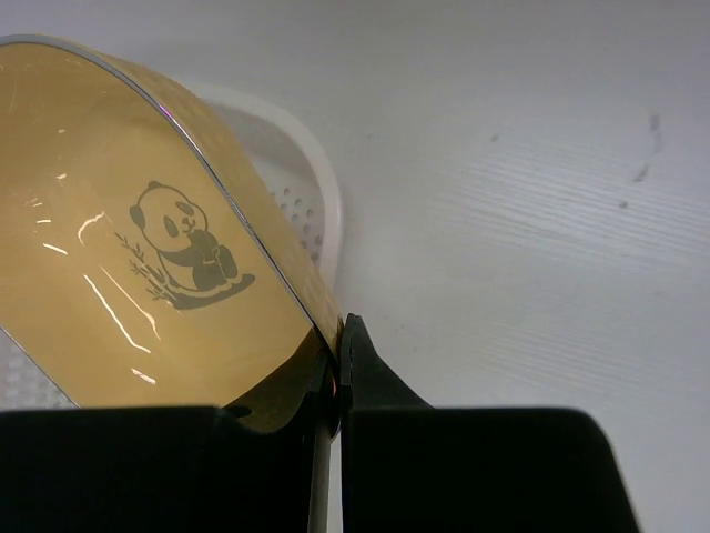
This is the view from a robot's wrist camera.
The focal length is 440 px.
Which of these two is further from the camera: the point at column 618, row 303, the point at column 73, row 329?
The point at column 618, row 303.
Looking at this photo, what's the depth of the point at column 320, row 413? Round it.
7 cm.
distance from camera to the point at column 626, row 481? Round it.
28 cm.
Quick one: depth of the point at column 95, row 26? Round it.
36 cm.
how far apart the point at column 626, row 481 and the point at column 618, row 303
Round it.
12 cm.
